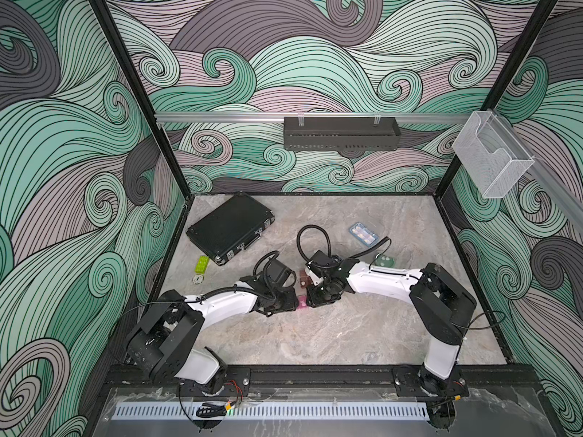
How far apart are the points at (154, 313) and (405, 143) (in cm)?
101.9
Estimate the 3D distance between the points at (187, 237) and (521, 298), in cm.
116.8
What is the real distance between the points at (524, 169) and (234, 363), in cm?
101.4
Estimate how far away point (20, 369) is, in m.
0.533
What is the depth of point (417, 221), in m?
1.140
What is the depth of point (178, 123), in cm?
101.3
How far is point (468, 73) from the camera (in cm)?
87.1
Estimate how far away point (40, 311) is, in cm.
57.5
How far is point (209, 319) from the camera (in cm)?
50.2
